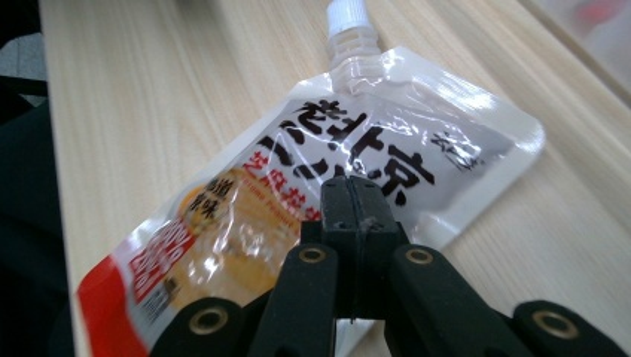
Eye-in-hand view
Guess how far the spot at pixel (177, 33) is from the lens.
182 millimeters.
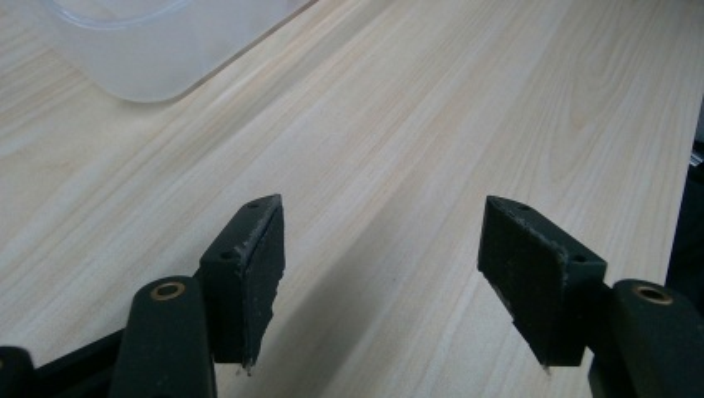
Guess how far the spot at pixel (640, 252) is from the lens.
176 millimeters.
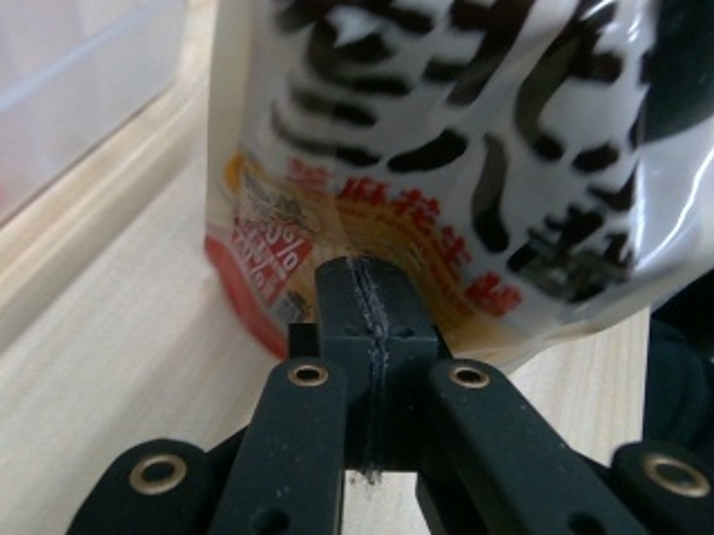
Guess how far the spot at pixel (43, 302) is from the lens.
139 millimeters.
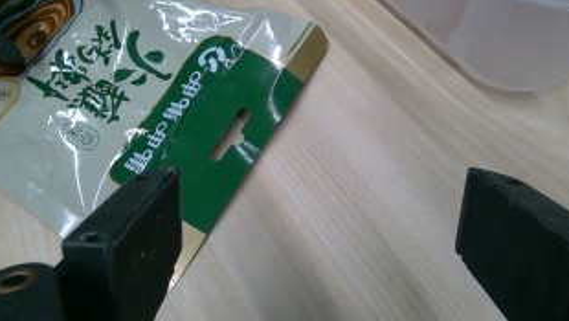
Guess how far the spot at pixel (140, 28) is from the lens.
180 millimeters.
